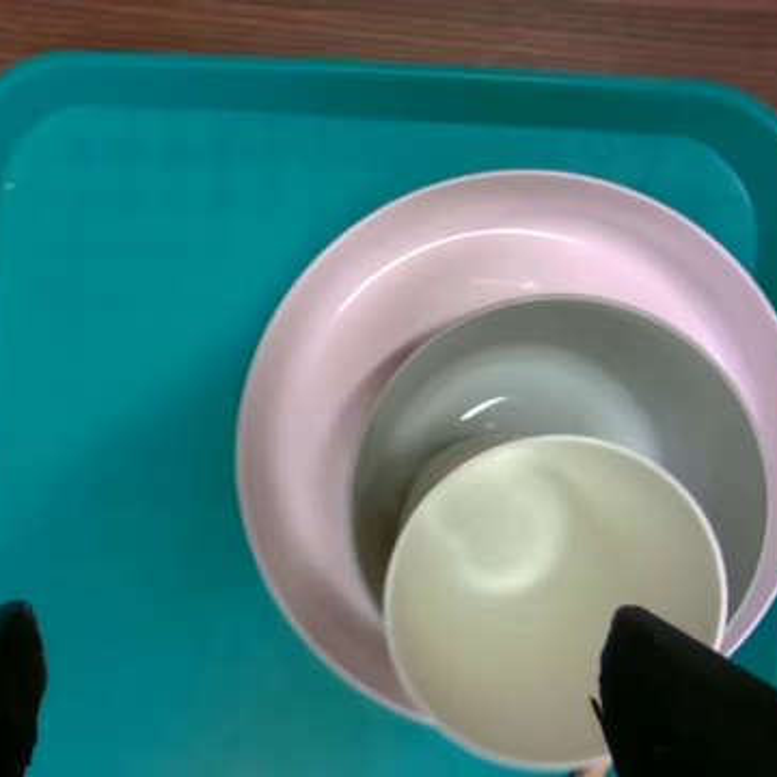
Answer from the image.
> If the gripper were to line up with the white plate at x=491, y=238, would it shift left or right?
right
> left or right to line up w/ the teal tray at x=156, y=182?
left
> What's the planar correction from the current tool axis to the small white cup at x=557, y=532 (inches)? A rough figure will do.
right 3, then down 3
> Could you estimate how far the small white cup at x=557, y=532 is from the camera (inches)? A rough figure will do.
9
